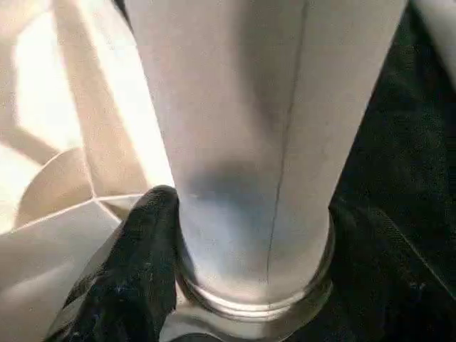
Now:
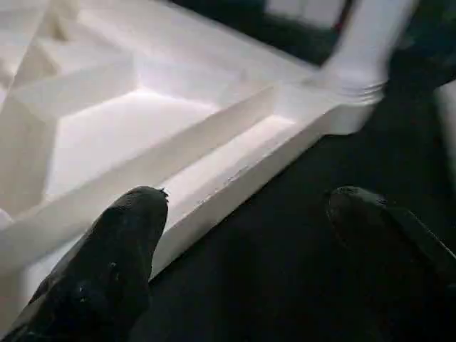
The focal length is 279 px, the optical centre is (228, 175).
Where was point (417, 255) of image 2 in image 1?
on the gripper
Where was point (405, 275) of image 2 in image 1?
on the gripper
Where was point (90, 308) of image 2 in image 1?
on the gripper
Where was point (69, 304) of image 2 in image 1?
on the gripper
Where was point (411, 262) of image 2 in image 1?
on the gripper
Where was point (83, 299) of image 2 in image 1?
on the gripper
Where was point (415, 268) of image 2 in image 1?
on the gripper
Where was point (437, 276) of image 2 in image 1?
on the gripper
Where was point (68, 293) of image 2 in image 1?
on the gripper
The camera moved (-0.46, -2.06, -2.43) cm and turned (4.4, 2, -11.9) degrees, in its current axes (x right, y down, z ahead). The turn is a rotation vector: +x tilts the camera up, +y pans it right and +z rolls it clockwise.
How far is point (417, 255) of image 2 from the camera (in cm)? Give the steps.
Same point in image 1: it moves with the camera, so can't triangulate
Depth by eye ≈ 6.3 cm
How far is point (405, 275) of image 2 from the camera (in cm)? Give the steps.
Same point in image 1: it moves with the camera, so can't triangulate
Depth by eye ≈ 6.5 cm
